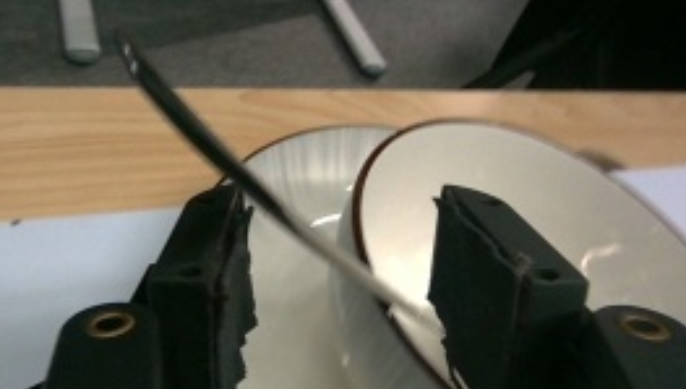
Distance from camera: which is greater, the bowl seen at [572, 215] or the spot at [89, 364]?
bowl seen at [572, 215]
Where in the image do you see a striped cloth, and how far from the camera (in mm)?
No striped cloth in this image
